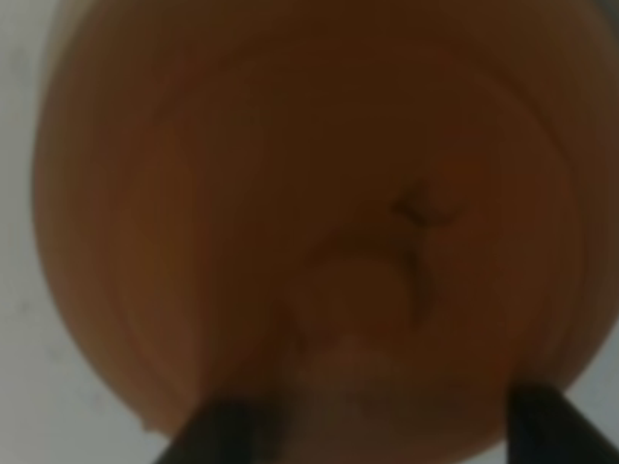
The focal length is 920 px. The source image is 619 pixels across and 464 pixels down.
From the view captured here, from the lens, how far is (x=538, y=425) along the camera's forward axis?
10.4 cm

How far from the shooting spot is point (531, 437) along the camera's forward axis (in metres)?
0.104

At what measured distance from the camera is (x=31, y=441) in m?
0.192

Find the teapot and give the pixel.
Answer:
[340, 170]

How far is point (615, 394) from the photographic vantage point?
0.195m

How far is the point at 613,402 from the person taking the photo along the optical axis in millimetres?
195

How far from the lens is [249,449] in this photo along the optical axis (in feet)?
0.367
